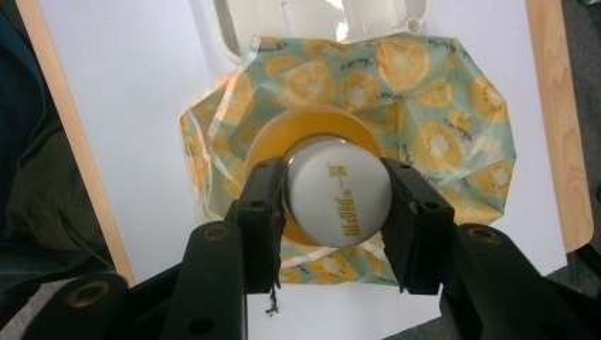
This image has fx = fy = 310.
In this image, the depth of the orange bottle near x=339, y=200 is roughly 8.9 cm.
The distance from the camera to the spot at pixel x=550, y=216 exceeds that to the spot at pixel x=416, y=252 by 30.8 cm.
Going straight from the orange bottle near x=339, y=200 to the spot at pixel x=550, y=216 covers 42.8 cm.
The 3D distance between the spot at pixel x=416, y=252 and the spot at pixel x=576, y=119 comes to 47.6 cm.
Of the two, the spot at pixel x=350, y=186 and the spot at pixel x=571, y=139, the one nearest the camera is the spot at pixel x=350, y=186.
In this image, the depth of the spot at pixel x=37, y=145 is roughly 34.4 cm.
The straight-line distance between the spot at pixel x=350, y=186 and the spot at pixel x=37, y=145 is 40.2 cm.
